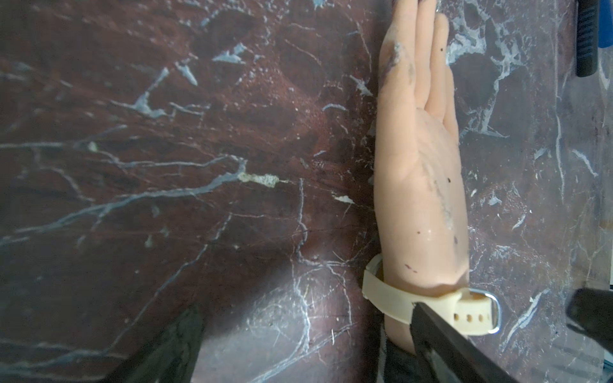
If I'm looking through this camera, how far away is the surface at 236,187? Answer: Approximately 104 mm.
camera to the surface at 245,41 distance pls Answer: Close to 104 mm.
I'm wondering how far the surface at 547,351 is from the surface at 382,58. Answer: My estimate is 424 mm.
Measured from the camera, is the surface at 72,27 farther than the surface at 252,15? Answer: nope
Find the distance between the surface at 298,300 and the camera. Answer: Around 120 mm.
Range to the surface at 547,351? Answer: 286 mm, roughly.
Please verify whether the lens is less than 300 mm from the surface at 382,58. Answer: yep
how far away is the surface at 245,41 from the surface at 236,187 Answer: Estimated: 66 mm.
